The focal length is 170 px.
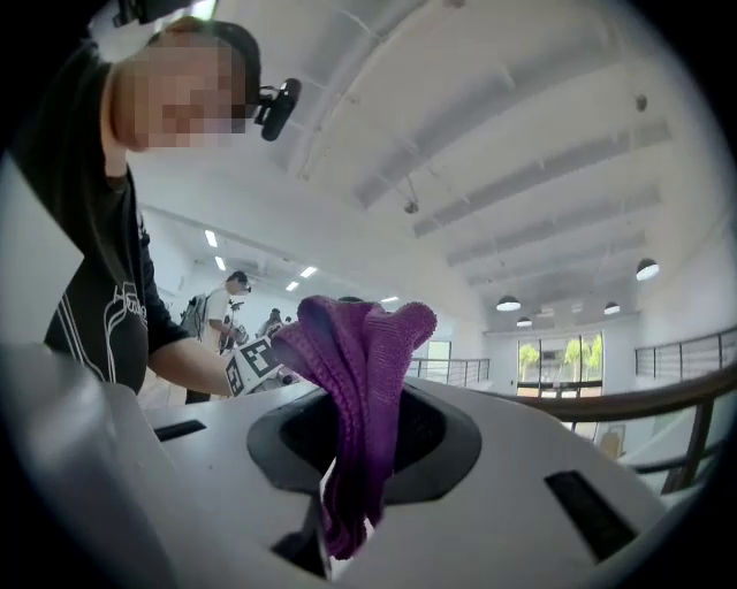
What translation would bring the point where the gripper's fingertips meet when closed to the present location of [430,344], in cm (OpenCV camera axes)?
(238.5, 205.8, 614.8)

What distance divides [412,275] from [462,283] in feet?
9.086

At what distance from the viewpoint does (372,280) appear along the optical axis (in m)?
3.354

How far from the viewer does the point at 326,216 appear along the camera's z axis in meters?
2.825

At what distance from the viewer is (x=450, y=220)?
336.3 cm

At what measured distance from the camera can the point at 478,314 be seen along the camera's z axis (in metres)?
6.486

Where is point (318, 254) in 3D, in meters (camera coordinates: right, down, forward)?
(-0.803, -0.564, 2.710)

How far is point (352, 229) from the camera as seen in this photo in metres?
3.132

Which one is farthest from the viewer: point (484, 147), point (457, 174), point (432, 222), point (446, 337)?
point (446, 337)

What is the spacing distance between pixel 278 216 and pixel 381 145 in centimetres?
185.4

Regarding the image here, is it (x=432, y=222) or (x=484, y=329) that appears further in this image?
(x=484, y=329)

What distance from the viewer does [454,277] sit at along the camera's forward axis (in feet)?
17.601

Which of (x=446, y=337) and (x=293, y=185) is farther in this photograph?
(x=446, y=337)

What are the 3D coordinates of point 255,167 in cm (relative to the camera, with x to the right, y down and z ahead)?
(-176.7, -191.7, 208.4)

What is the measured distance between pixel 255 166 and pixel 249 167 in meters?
0.094

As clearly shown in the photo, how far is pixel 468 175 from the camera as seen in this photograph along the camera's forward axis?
96.77 inches

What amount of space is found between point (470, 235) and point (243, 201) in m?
4.695

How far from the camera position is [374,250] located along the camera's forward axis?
342.4cm

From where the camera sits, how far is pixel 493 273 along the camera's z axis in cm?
480.9

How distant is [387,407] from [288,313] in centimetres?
738.6

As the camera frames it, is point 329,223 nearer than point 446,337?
Yes

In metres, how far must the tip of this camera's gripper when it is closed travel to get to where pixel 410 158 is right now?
2.999

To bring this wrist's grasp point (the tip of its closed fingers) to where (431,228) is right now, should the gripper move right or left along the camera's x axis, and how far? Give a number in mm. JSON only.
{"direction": "right", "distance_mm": 1497}

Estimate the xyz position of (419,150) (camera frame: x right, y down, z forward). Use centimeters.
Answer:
(76.3, -206.3, 208.9)

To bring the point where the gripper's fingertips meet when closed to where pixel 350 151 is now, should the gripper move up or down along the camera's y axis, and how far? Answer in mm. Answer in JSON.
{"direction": "up", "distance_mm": 2096}

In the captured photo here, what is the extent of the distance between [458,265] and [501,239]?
1.490 meters

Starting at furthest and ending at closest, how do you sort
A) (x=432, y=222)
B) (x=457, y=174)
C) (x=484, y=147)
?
(x=432, y=222)
(x=457, y=174)
(x=484, y=147)
